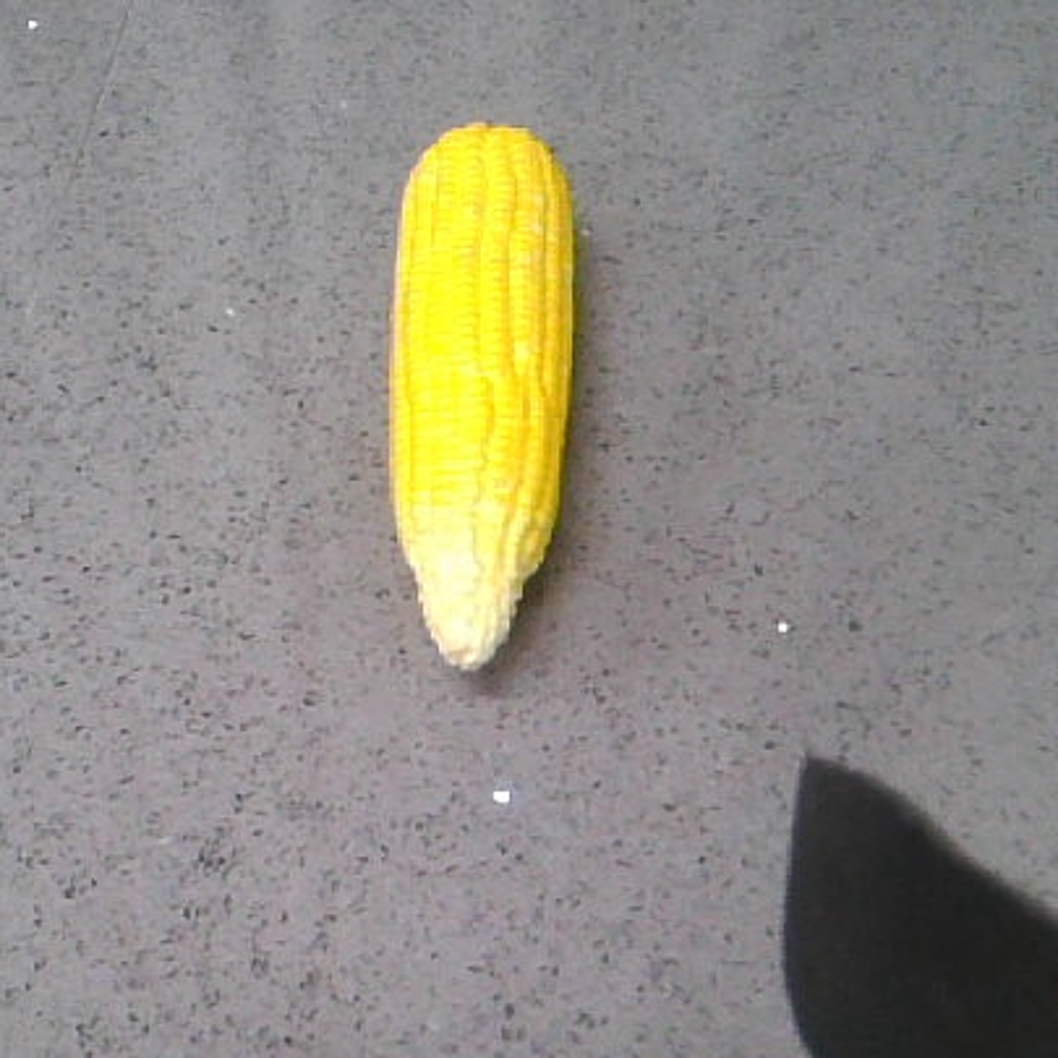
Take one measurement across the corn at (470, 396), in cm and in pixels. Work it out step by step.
Actual size ≈ 4.6 cm
Endpoints: (390, 393), (567, 400)
Size in the image = √((567 - 390)² + (400 - 393)²) = 177 px
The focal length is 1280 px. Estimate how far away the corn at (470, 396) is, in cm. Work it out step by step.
Distance from the camera = focal length · actual size / size in the image = 1280 · 4.6 / 177 = 33.3 cm
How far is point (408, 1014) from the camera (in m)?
0.27
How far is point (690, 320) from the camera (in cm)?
39.6
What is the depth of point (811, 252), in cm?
41.5
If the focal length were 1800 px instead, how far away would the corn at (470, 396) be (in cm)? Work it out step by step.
Distance from the camera = focal length · actual size / size in the image = 1800 · 4.6 / 177 = 46.8 cm
